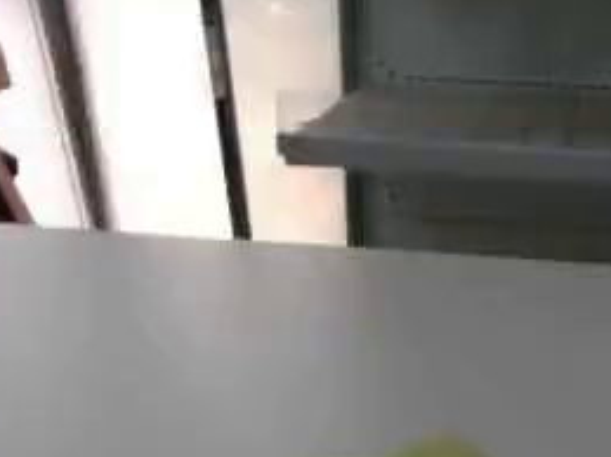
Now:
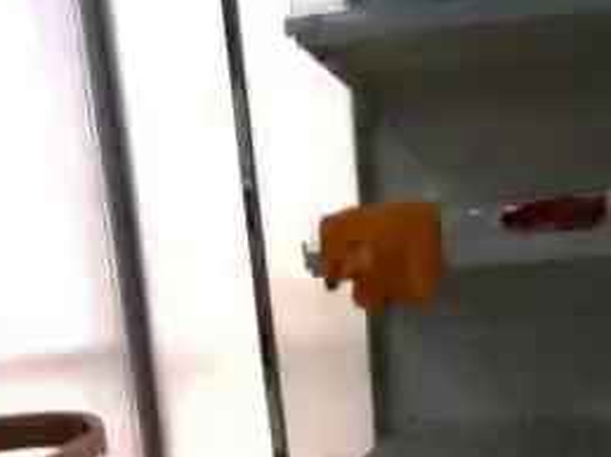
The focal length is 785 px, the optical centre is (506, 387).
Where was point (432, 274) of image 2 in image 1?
out of view
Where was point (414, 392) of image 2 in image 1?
[390, 33]
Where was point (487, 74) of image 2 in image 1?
out of view
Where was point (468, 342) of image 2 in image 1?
out of view
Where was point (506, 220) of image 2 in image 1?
out of view
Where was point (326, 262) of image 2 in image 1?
out of view
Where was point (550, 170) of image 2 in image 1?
out of view
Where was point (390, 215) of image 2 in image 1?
out of view
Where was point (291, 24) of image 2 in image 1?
out of view
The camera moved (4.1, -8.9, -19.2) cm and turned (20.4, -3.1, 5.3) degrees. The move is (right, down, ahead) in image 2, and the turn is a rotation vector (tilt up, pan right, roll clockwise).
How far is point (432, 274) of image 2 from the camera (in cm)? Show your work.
In image 1: out of view, so can't triangulate
Estimated depth ≈ 115.0 cm
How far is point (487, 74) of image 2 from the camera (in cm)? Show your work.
In image 1: out of view, so can't triangulate
Estimated depth ≈ 141.1 cm
